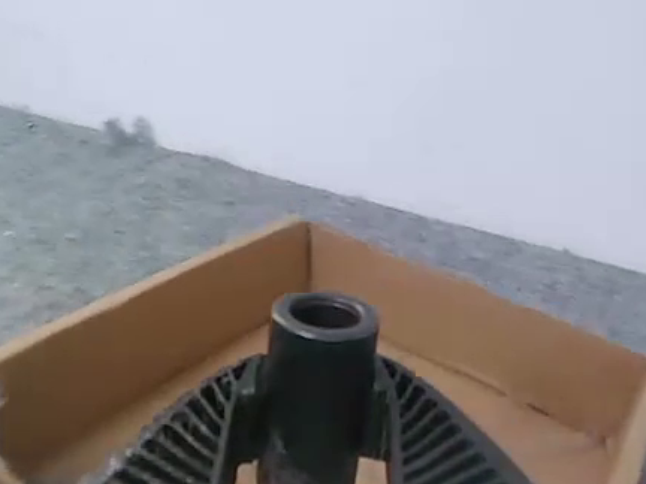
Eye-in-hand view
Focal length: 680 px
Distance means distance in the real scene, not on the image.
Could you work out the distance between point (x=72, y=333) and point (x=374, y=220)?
9.4 inches

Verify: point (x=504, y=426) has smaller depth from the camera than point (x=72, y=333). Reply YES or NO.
NO

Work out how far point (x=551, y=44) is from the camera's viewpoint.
14.2 inches

